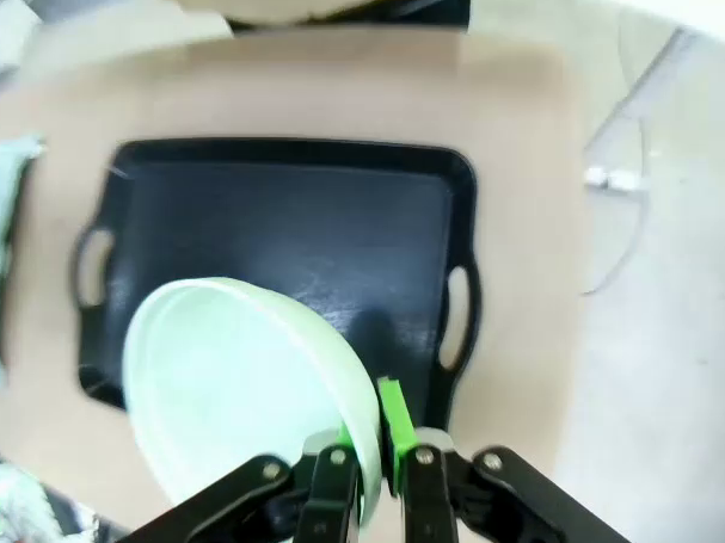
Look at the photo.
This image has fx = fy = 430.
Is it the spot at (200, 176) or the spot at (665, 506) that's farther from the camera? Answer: The spot at (665, 506)
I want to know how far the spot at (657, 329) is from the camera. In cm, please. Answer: 112.9 cm
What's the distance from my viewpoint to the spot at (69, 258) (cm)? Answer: 44.6 cm
